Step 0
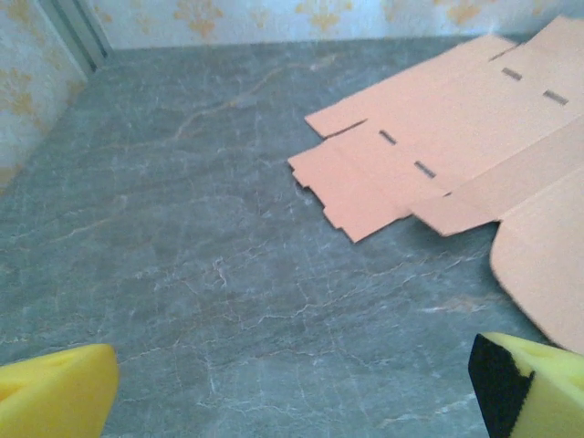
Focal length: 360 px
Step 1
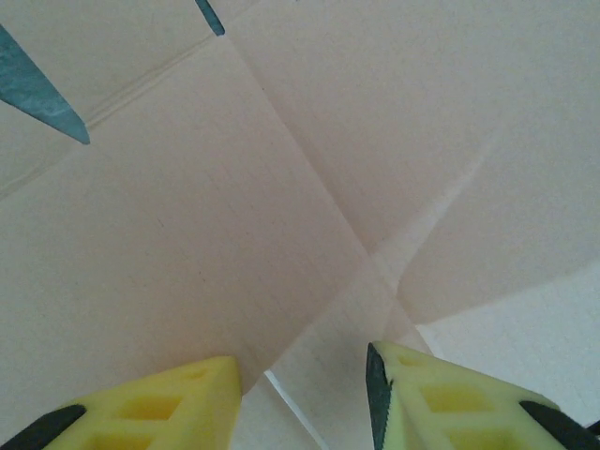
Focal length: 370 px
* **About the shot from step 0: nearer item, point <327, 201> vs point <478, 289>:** Point <478, 289>
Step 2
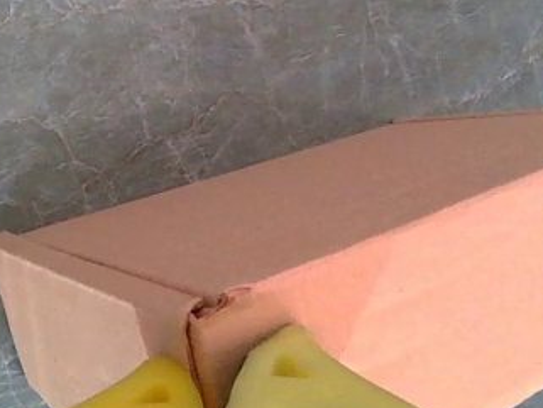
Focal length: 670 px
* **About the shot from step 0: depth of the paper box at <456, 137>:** 30 cm
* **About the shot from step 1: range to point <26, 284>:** 8 cm
